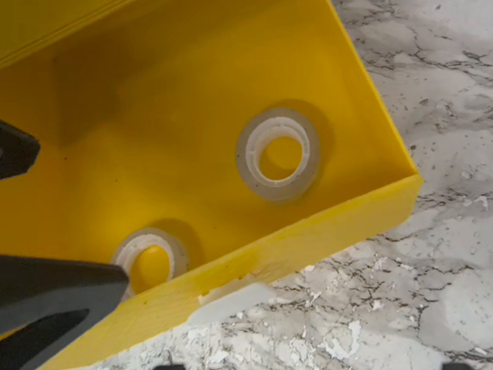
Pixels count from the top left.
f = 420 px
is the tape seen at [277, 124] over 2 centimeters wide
Yes.

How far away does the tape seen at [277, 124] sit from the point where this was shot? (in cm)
23 centimeters.

